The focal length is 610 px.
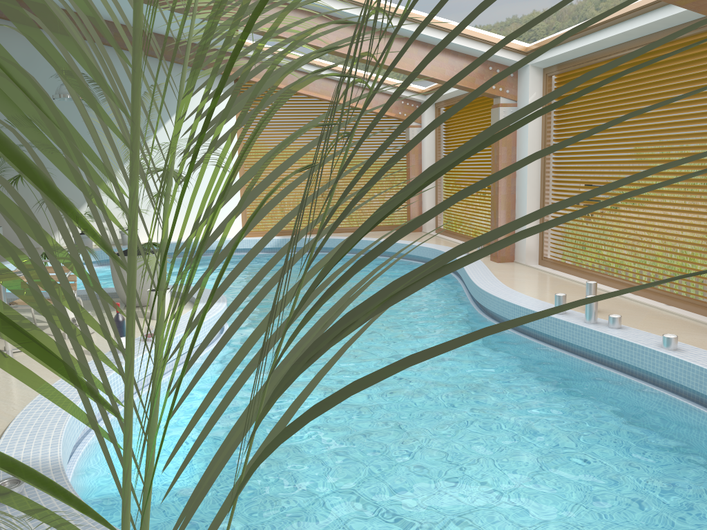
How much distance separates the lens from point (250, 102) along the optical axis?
377mm

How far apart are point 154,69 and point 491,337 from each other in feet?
33.9

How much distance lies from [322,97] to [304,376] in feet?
31.7

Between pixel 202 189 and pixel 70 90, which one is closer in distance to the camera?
pixel 70 90

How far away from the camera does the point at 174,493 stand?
3.62 m

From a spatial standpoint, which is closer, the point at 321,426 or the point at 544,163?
the point at 321,426

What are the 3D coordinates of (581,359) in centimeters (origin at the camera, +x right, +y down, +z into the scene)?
(218, 90, 584)

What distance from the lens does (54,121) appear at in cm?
27

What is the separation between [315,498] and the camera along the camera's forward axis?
3.52 metres

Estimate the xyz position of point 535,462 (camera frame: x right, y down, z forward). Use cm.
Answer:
(115, 125, 389)

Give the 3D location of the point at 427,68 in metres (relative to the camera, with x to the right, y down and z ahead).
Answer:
(1.13, -2.98, 9.29)

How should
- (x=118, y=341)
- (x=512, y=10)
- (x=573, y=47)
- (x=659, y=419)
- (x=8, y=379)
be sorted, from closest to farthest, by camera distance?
(x=118, y=341) → (x=659, y=419) → (x=8, y=379) → (x=573, y=47) → (x=512, y=10)

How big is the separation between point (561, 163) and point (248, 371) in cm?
941

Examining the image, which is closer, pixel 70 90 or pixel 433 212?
pixel 433 212

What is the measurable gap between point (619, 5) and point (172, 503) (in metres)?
3.78

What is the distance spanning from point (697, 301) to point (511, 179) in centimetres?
396

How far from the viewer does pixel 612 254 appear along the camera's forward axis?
54.6 feet

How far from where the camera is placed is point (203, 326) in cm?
632

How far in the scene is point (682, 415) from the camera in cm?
453

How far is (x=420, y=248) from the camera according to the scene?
11.8 metres

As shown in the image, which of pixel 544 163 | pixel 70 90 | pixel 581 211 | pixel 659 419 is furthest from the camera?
pixel 544 163

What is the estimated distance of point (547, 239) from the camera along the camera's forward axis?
9549 mm

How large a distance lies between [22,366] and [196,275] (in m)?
11.2
